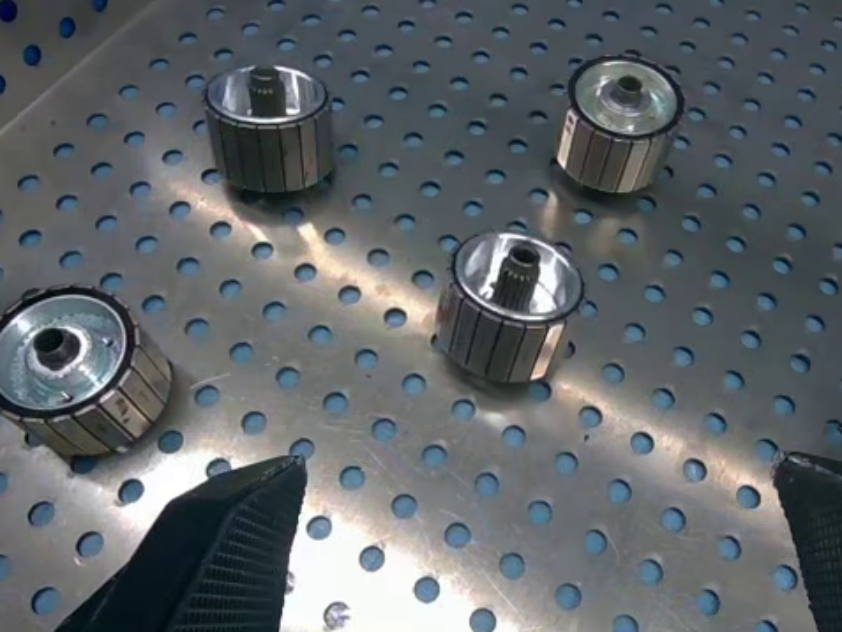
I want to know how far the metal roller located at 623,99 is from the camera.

23 centimetres

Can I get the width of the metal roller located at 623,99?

3 centimetres

